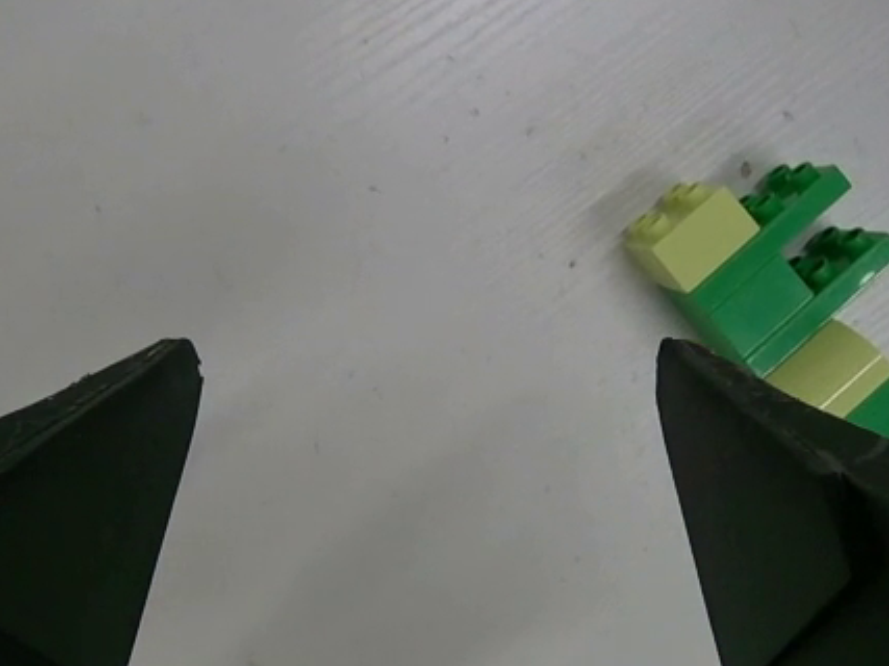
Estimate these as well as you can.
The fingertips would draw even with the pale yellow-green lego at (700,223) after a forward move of 9.1 cm.
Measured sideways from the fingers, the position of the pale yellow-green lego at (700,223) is 8.4 cm right.
